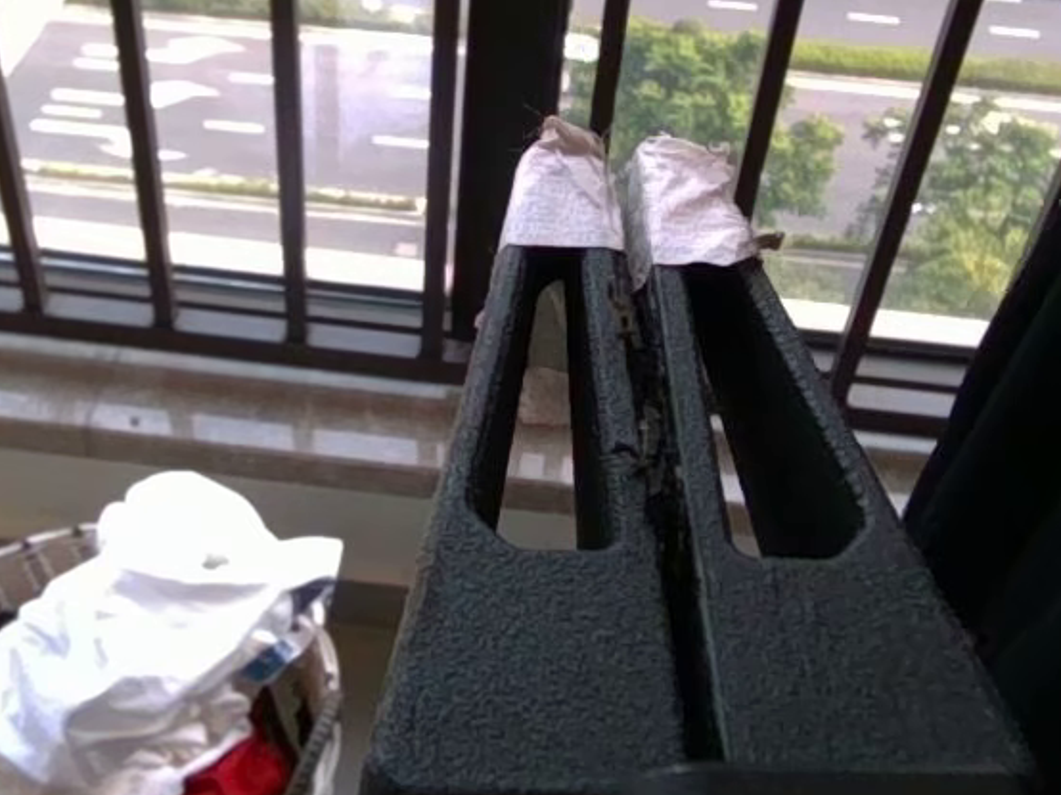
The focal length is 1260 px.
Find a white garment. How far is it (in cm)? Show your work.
Location: (102, 690)
Edges: (59, 577), (239, 740)
Span in pixels = √((239 − 59)² + (740 − 577)²) = 243 px
Real span ≈ 16.3 cm
Distance from the camera = focal length × real span / span in pixels = 1260 × 16.3 / 243 = 84.5 cm
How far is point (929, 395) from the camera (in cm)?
113.8
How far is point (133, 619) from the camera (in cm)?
82.2
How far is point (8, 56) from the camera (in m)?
1.066
